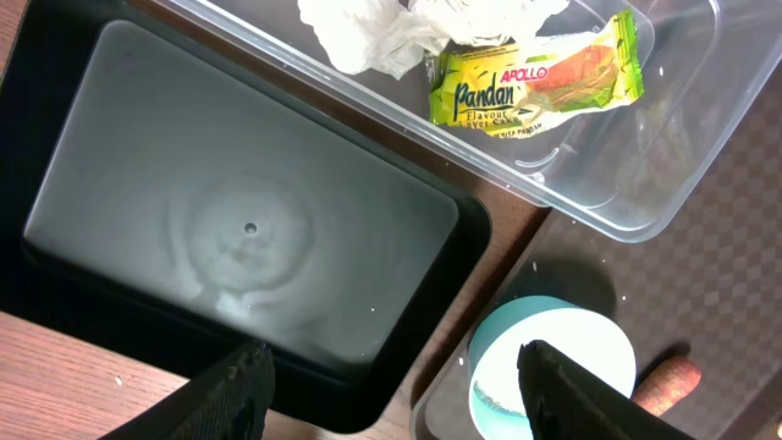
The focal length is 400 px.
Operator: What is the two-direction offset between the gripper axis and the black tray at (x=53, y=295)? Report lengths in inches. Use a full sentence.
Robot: Move the gripper 8.5 in to the left and 3.2 in down.
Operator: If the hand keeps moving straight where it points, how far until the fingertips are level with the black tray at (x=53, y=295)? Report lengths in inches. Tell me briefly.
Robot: 5.2 in from the fingertips.
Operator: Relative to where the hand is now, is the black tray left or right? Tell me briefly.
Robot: For the black tray, it's left.
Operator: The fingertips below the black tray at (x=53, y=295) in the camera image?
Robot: Yes.
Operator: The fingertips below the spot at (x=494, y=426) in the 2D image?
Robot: No.
